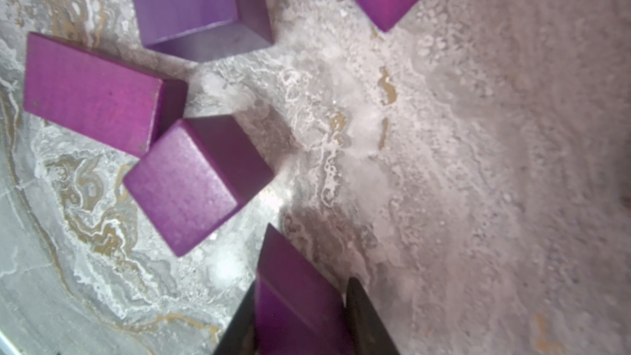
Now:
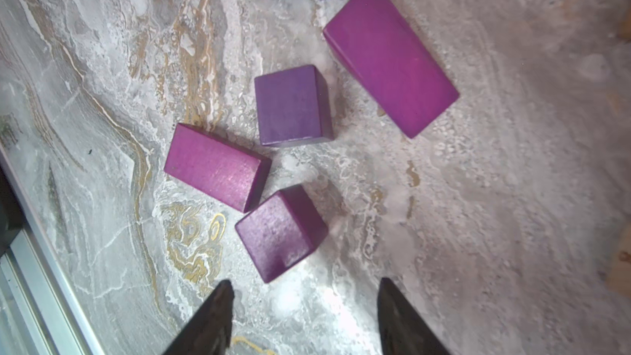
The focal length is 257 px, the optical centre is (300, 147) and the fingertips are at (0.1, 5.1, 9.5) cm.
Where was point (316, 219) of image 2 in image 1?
[254, 160]
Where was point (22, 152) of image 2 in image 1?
out of view
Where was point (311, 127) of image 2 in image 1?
[219, 7]
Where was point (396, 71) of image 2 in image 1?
out of view
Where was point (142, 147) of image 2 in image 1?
[0, 80]
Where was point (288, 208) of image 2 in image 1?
[197, 146]
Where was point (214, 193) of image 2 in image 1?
[101, 135]
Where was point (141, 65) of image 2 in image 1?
out of view
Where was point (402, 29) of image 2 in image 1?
out of view
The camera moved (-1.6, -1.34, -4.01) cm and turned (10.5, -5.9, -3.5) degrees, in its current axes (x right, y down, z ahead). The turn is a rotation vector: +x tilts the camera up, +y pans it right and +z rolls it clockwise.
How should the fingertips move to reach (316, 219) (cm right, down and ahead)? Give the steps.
Same point in image 1: (254, 160)
Lens distortion: small
Corrected for the turn = (254, 160) rotated by (-10.5, 5.9, 3.5) degrees = (278, 206)
Parallax in x = 278 - 316 = -38 px
Pixels from centre = 278 - 300 = -22 px
Depth = (focal length * move right - pixels from centre * move ahead) / parallax = (257 * (-1.6) - (-22) * (-4.01)) / (-38) = (-411.2 - 88.22) / (-38) = -499.42 / (-38) = 13.1 cm
Right of the camera ≈ 0.8 cm
Down from the camera ≈ 3.4 cm
From the fingertips = (right, down, depth) - fingertips = (0.8, 3.4, 13.1) - (0.1, 5.1, 9.5) = (0.7, -1.7, 3.6) cm
Between the fingers? no
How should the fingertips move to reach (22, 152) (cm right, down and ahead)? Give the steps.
Same point in image 1: out of view, so can't triangulate
Depth ≈ 21.5 cm
Right of the camera = (x - centre x) * depth / focal length = (22 - 300) * 21.5 / 257 = -23.3 cm
Down from the camera = (y - centre y) * depth / focal length = (152 - 147) * 21.5 / 257 = 0.4 cm
From the fingertips = (right, down, depth) - fingertips = (-23.3, 0.4, 21.5) - (0.1, 5.1, 9.5) = (-23.4, -4.7, 12.0) cm
Between the fingers? no
